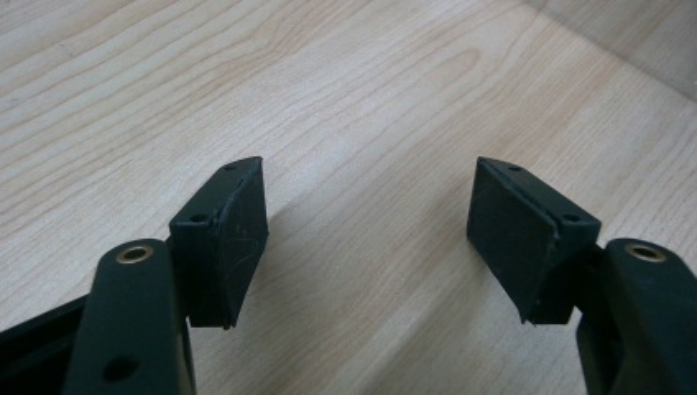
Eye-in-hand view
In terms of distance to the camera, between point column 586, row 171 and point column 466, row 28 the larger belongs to point column 466, row 28.
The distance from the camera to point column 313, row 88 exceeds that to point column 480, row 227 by 3.7 centimeters.
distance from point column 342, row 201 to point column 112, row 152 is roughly 7.7 centimeters
